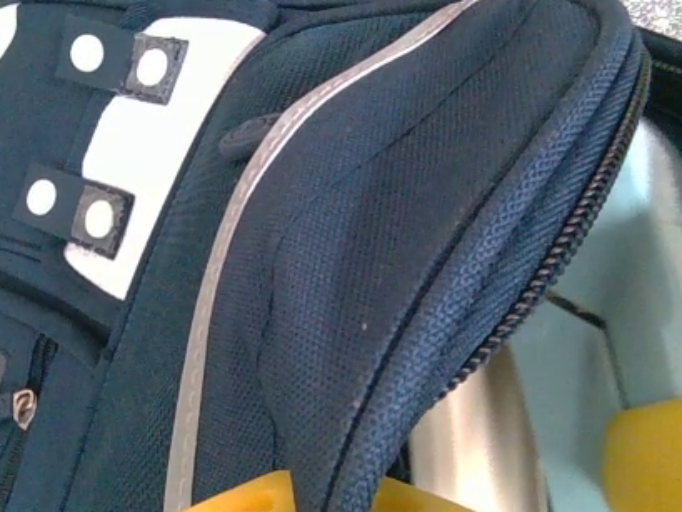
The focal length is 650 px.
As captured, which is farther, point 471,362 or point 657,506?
point 657,506

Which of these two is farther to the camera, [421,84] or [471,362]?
[421,84]

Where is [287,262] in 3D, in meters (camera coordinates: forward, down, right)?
(0.095, 0.001, -0.008)

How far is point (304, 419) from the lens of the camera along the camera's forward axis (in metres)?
0.079

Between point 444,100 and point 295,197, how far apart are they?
0.027 meters

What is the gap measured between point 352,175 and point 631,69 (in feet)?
0.130

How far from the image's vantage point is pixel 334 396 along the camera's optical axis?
0.076 metres

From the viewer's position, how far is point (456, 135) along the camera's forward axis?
0.091m

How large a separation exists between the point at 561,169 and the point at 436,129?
0.80 inches

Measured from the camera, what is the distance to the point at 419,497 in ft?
0.262

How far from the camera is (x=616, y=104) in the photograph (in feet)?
0.274

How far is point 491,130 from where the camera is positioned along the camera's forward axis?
0.285 feet

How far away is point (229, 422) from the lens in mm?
105

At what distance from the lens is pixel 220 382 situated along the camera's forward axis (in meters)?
0.107

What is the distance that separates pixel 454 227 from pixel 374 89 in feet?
0.125

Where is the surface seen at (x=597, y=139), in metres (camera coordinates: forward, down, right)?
(0.082, -0.015, 0.032)

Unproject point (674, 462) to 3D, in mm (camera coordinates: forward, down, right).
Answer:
(98, 31, 50)

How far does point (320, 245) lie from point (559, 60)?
4.1cm

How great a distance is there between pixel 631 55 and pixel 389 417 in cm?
5.7

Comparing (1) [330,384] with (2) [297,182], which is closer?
(1) [330,384]

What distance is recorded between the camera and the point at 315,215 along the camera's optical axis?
0.316 feet
